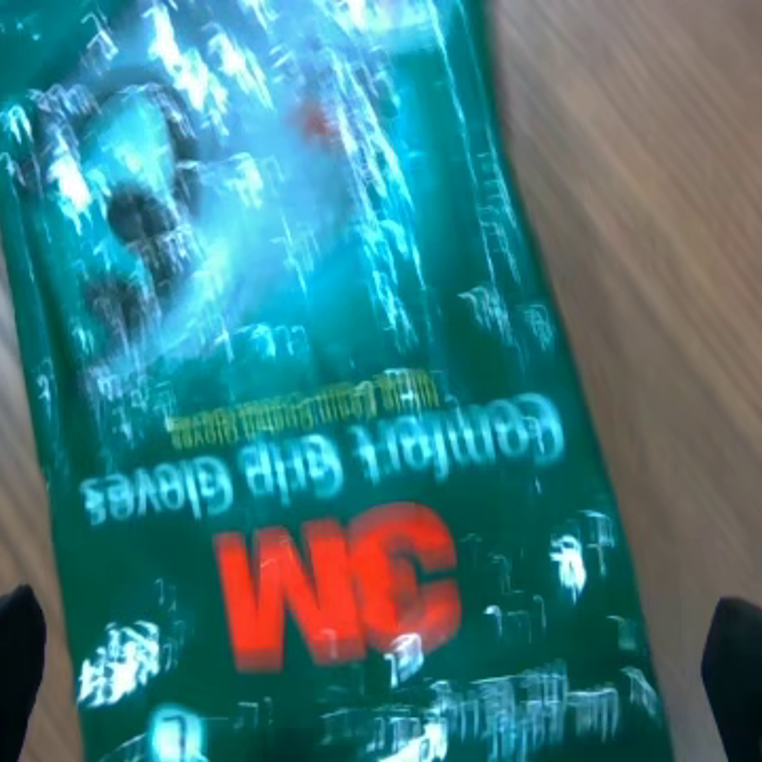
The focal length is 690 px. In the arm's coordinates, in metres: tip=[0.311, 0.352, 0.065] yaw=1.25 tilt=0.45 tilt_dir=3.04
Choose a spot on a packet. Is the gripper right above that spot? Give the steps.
Packet: pixel (346, 557)
Spot straight below the gripper: (403, 534)
Offset right in the picture ≈ -0.013 m
Offset up in the picture ≈ -0.006 m
Picture right, in the arm's axes = (cos(yaw), sin(yaw)) = (cos(1.25), sin(1.25)) = (0.315, 0.949)
Picture up, in the arm's axes = (-sin(yaw), cos(yaw)) = (-0.949, 0.315)
Move = offset right · picture right + offset up · picture up = -0.013 · (0.315, 0.949) + (-0.006) · (-0.949, 0.315) = (0.002, -0.014) m
New position = tip + move = (0.311, 0.352) + (0.002, -0.014) = (0.313, 0.338) m
Distance to move = √(0.002² + (-0.014)²) = 0.014 m
Lined up (within 0.02 m)? 0.014 < 0.02, so yes
